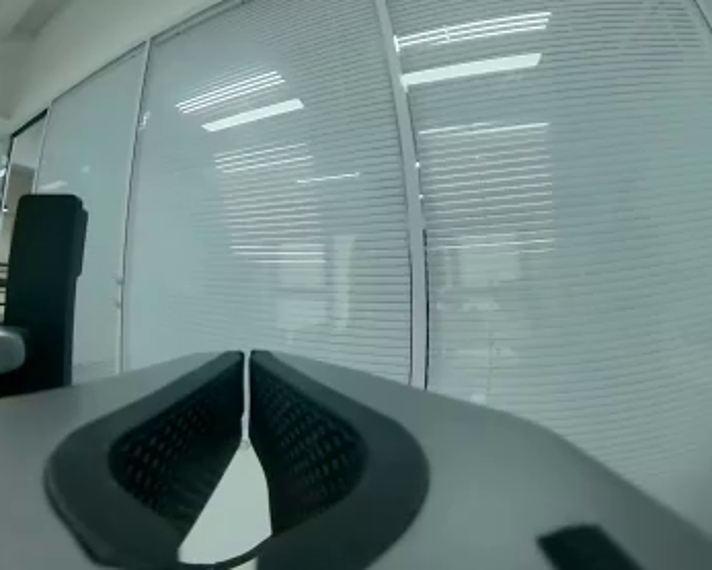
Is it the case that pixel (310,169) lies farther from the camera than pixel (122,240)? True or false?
false

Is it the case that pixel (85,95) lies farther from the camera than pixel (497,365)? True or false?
true

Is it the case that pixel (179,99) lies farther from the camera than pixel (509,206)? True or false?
true

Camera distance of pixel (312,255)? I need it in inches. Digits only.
34.3

